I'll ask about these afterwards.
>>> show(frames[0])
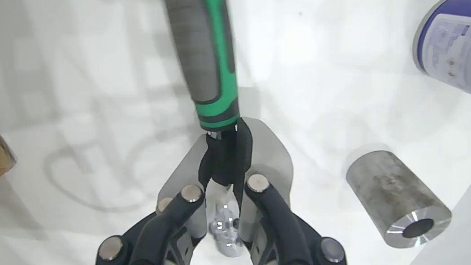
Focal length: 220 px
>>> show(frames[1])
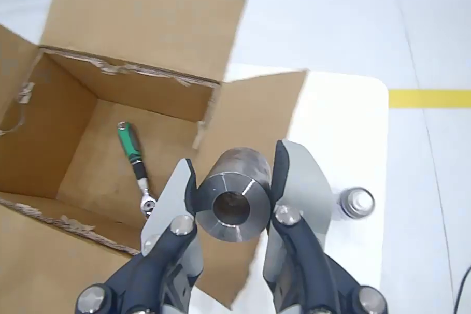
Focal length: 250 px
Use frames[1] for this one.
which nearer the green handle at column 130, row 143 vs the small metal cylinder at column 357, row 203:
The small metal cylinder.
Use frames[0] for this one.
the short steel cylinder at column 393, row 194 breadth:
38 millimetres.
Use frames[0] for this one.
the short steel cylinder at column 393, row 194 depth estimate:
119 millimetres.
